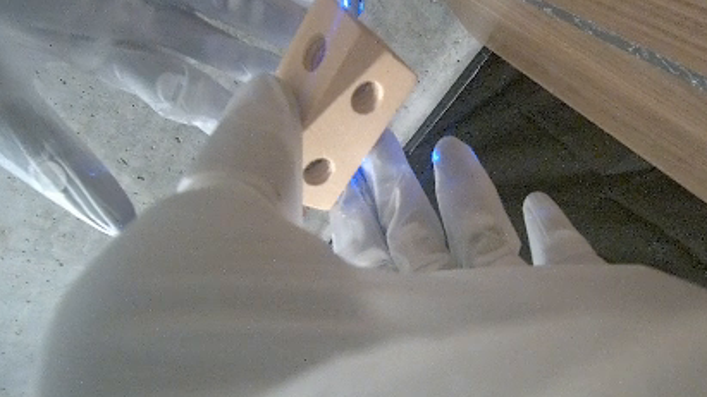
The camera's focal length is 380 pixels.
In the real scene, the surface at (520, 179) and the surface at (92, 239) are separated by 75.7 cm, point to point.
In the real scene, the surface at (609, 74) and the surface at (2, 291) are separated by 97.3 cm, point to point.
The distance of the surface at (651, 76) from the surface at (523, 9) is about 17.1 cm.
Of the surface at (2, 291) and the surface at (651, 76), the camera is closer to the surface at (651, 76).
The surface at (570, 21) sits 33.8 cm from the camera.
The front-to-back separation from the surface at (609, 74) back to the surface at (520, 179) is 26.3 cm.
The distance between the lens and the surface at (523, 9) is 41.5 cm.
